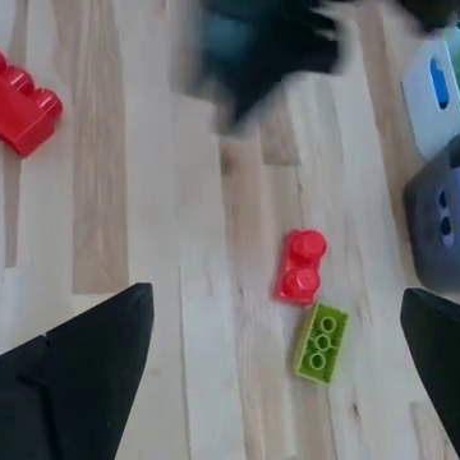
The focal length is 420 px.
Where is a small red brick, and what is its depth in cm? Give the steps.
Location: (303, 266)
Edge pixels: (293, 304), (308, 229)
Apparent size = √((308 - 293)² + (304 - 229)²) = 76 px
Physical size ≈ 6.7 cm
Distance = focal length · physical size / apparent size = 420 · 6.7 / 76 = 37.0 cm
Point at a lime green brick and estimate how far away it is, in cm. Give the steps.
Location: (323, 341)
Edge pixels: (309, 380), (331, 305)
Apparent size = √((331 - 309)² + (380 - 305)²) = 78 px
Physical size ≈ 6.6 cm
Distance = focal length · physical size / apparent size = 420 · 6.6 / 78 = 35.5 cm
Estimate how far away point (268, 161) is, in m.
0.41
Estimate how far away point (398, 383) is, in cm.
37.8
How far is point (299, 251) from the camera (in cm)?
35.9
